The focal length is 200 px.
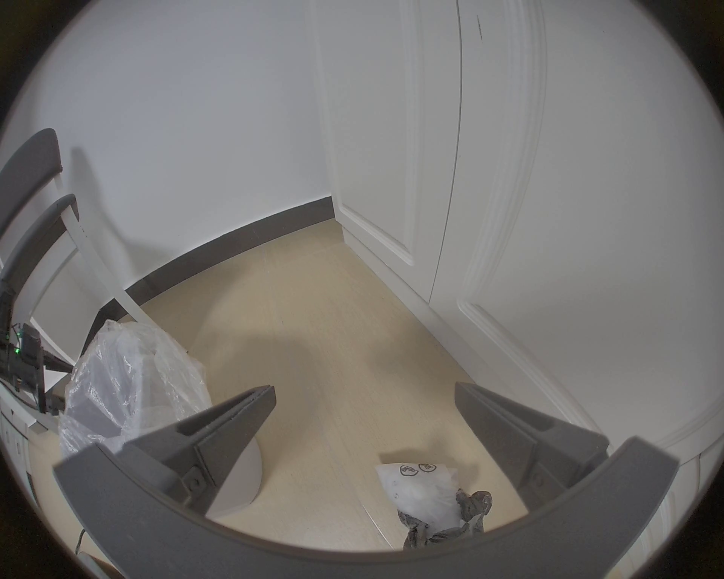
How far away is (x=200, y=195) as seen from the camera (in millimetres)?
485

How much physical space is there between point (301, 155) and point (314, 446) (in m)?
0.801

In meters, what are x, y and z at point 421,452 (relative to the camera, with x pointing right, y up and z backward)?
(0.090, -0.244, -0.237)

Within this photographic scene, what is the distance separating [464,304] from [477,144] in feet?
0.623

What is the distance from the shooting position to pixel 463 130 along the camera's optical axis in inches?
5.41

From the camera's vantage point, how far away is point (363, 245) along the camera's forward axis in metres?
0.510

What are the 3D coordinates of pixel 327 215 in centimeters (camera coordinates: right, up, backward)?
(-14.1, 31.1, -77.9)

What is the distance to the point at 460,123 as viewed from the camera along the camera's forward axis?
0.135m

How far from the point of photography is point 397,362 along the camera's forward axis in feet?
1.145

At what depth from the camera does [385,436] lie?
260mm

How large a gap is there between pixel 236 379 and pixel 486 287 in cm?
46.0

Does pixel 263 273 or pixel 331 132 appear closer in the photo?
pixel 331 132

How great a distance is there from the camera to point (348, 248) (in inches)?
24.63

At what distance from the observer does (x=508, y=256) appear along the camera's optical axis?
0.160 m

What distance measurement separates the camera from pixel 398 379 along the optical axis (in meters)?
0.325

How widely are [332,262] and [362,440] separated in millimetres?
456

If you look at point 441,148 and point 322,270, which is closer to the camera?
point 441,148

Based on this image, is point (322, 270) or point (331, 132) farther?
point (322, 270)

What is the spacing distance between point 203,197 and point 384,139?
2.028 ft

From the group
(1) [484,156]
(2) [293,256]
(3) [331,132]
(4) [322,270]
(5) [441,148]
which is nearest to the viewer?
(1) [484,156]

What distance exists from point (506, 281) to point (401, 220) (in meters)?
0.180

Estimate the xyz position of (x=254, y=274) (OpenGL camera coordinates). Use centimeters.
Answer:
(-33.8, 5.0, -57.2)

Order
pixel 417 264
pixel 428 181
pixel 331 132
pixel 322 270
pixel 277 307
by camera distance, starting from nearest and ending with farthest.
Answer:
pixel 428 181, pixel 417 264, pixel 331 132, pixel 277 307, pixel 322 270
